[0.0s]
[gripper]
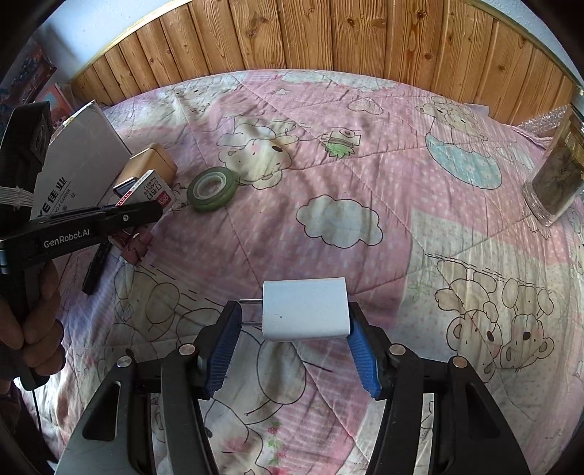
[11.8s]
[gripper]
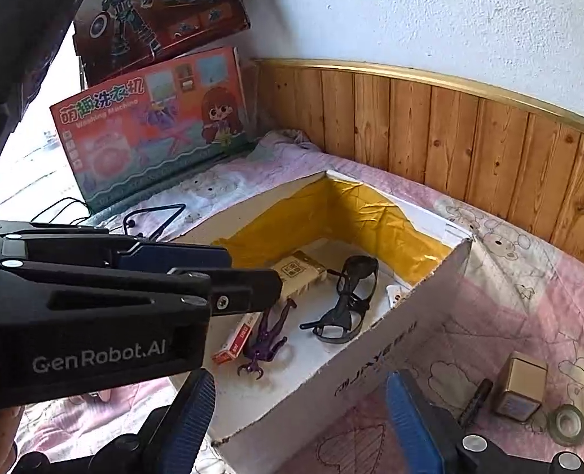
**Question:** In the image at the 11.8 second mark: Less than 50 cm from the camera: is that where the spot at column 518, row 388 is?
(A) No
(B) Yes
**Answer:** (B)

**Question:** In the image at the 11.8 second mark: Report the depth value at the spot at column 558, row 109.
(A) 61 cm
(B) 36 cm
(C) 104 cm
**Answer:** (B)

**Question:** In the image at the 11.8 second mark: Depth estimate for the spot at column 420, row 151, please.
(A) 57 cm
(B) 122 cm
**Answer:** (A)

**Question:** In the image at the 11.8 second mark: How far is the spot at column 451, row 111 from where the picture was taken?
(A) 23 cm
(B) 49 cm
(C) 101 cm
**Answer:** (B)

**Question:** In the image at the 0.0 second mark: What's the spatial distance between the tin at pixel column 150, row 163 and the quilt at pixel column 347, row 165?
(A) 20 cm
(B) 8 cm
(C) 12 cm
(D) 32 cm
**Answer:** (A)

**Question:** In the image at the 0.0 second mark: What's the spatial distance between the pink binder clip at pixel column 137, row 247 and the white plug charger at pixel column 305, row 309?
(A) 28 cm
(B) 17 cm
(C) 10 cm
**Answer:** (B)

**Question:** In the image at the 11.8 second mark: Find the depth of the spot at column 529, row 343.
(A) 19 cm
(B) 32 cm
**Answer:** (B)

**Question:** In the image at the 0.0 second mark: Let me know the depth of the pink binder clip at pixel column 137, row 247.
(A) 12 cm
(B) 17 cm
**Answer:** (B)

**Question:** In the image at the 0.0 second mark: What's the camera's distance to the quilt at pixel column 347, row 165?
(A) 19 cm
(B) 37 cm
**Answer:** (A)

